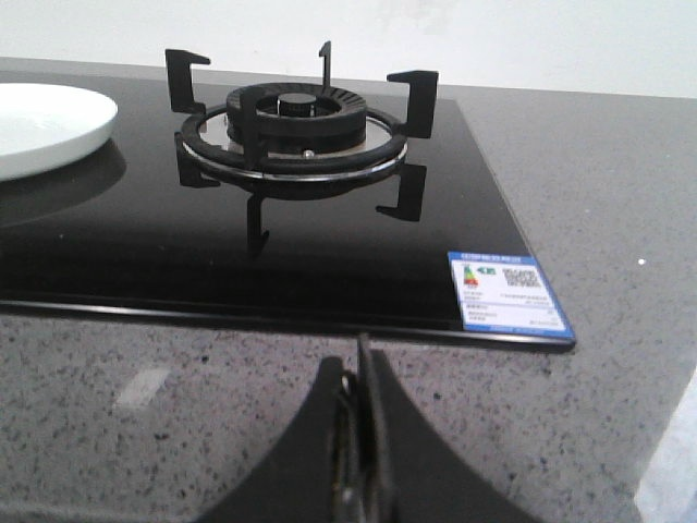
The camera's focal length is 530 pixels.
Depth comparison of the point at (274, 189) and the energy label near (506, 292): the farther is the point at (274, 189).
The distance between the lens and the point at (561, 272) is 28.7 centimetres.
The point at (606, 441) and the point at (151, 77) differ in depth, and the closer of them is the point at (606, 441).
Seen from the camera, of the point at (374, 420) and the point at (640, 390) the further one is the point at (640, 390).
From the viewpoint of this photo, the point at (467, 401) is 20.2 centimetres away.
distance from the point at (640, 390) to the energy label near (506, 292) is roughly 6.8 centimetres
